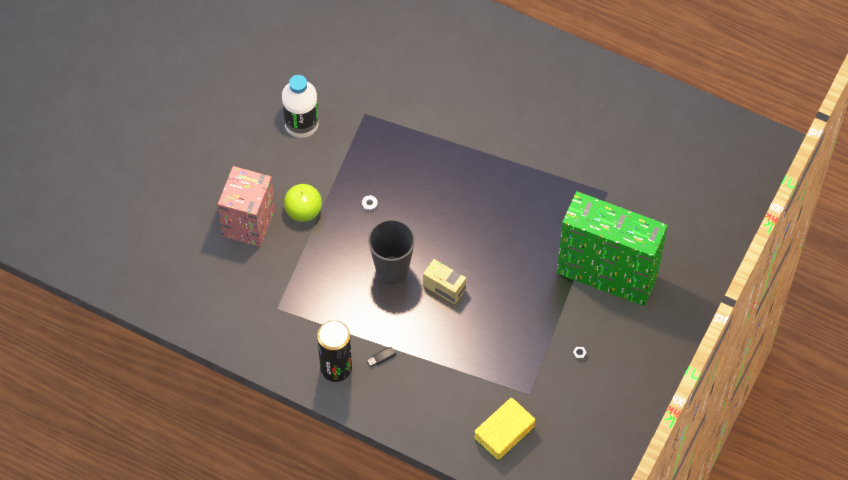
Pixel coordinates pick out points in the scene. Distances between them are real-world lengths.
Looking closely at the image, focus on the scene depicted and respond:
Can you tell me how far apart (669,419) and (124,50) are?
1284 mm

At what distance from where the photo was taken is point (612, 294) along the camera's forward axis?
13.011 ft

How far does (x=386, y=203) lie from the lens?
4048 mm

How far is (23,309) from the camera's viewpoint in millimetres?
4908

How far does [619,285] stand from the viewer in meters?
3.927

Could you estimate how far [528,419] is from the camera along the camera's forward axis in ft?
12.535

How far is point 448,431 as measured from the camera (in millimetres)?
3850

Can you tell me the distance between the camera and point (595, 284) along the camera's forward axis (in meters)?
3.960

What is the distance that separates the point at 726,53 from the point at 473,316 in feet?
4.895

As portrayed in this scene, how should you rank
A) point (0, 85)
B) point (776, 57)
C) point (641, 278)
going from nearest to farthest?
point (641, 278), point (0, 85), point (776, 57)

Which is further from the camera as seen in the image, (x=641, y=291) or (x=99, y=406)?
(x=99, y=406)

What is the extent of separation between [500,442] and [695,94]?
771 millimetres

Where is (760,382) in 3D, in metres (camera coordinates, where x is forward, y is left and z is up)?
(4.833, -0.694, -0.294)

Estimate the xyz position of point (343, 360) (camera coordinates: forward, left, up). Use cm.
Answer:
(382.2, 13.1, -19.6)

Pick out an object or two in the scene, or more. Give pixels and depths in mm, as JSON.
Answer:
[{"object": "cup", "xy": [391, 250], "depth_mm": 3979}, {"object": "sponge", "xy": [504, 429], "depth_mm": 3812}]

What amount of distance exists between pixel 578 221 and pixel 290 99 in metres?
0.561

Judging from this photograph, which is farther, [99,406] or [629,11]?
[629,11]

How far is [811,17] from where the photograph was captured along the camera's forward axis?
5.250m
